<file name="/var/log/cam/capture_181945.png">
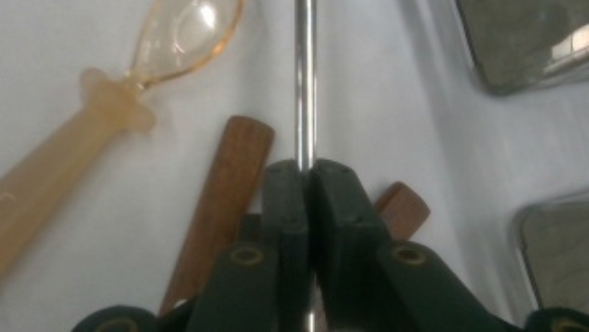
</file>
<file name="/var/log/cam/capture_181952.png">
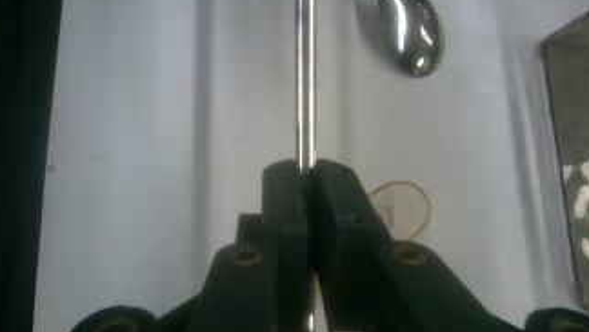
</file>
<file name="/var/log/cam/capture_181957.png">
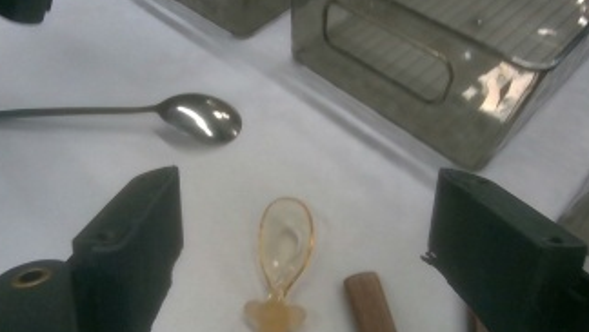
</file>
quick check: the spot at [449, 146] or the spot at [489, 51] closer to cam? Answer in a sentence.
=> The spot at [489, 51] is nearer the lens.
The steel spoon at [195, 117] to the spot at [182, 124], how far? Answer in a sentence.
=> It comes to 0.9 cm.
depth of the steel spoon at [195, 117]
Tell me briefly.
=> 24.3 cm or so.
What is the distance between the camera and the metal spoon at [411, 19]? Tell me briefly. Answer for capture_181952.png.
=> About 20.1 cm from the camera.
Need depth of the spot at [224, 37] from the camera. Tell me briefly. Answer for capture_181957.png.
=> Somewhere near 30.4 cm.
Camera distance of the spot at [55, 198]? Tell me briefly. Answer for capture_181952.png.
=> Close to 15.1 cm.
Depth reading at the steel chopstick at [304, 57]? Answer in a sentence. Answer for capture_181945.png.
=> The camera is 12.0 cm from the steel chopstick at [304, 57].
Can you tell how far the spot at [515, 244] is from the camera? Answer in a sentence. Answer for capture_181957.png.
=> The depth is 7.5 cm.
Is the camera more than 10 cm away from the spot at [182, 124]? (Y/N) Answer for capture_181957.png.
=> Y
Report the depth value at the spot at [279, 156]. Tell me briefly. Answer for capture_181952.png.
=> About 18.0 cm.
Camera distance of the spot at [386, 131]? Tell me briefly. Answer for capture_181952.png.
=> 19.6 cm.
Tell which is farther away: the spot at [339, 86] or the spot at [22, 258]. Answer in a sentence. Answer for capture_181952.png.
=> The spot at [339, 86] sits farther back.
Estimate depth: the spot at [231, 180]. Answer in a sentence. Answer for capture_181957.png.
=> The camera is 22.4 cm from the spot at [231, 180].
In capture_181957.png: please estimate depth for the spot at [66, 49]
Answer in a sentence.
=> It's about 29.4 cm away.
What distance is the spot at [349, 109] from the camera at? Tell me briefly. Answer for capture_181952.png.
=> Around 19.4 cm.
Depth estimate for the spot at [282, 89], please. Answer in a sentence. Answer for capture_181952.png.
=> Its depth is about 18.7 cm.
